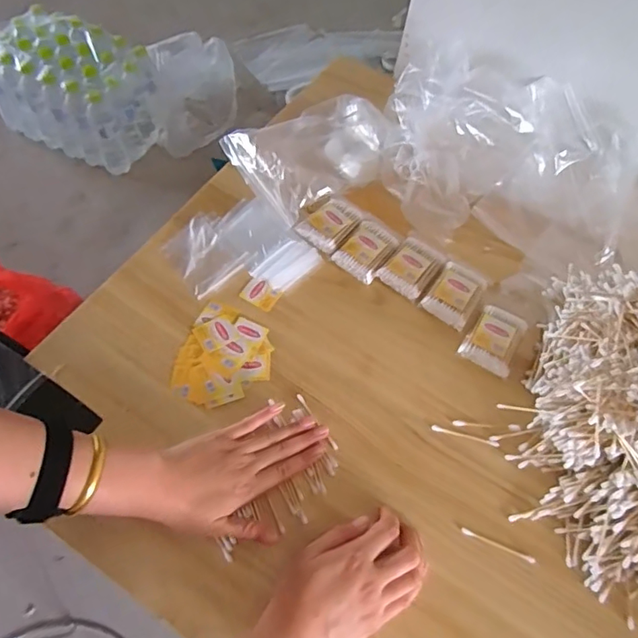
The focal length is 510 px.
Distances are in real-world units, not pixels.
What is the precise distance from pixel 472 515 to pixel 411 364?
0.171 meters

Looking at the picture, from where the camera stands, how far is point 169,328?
0.591 m

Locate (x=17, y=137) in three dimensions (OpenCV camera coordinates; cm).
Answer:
(-84.6, -50.9, 142.4)

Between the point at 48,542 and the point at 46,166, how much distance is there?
3.197 feet

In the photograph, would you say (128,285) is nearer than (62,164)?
Yes

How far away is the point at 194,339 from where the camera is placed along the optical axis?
58.7 centimetres

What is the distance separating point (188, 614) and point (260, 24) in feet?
6.115

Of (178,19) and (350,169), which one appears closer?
(350,169)

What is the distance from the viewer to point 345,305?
0.621 metres

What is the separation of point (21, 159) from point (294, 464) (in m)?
1.319

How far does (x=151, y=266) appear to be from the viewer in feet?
2.051

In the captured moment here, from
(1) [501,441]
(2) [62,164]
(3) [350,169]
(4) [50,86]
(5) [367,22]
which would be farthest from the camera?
(5) [367,22]

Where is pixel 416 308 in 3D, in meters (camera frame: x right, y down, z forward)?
(0.118, -0.013, 0.615)

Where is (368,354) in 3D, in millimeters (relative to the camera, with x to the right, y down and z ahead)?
(58, 41, 591)

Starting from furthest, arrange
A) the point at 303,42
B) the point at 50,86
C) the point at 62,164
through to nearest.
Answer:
the point at 303,42 > the point at 62,164 > the point at 50,86

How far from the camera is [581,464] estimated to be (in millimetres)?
491

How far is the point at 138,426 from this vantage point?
0.540m

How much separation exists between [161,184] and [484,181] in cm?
100.4

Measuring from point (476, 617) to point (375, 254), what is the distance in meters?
0.400

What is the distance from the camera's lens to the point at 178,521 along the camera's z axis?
44.6 cm

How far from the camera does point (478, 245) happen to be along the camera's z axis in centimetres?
67.1

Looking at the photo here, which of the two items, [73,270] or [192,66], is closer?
[73,270]

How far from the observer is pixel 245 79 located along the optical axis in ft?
5.154
